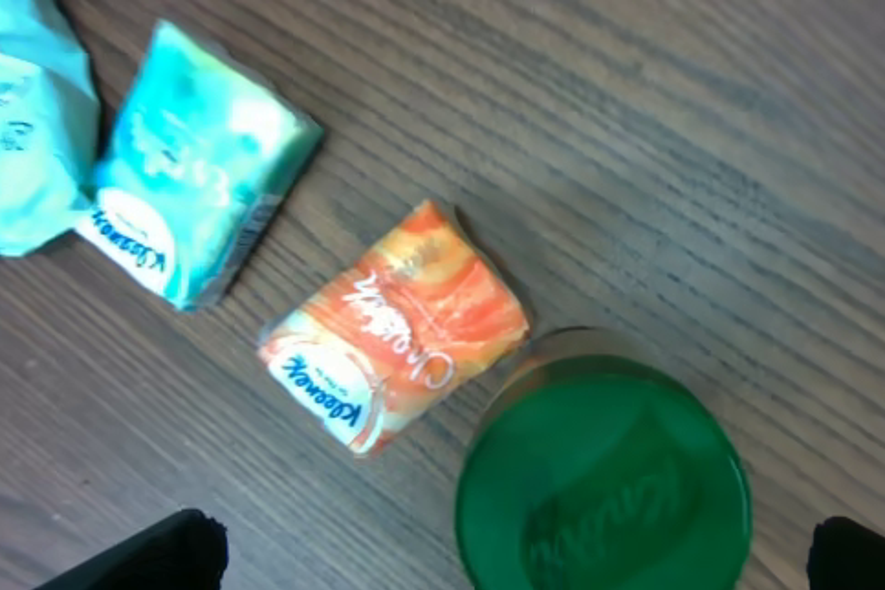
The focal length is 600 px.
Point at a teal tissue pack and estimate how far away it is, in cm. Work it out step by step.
Position in the image: (195, 165)
Edge pixels: (121, 266), (245, 74)
Size in pixels = sqrt((245 - 121)^2 + (266 - 74)^2) = 229 px
True size ≈ 7.3 cm
Depth = focal length * true size / size in pixels = 600 * 7.3 / 229 = 19.1 cm
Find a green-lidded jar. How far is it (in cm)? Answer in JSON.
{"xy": [601, 499], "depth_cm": 12.8}
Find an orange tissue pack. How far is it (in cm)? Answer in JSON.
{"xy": [396, 349], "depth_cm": 18.1}
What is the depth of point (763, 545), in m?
0.213
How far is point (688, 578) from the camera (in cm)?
12.9
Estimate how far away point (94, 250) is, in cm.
21.4
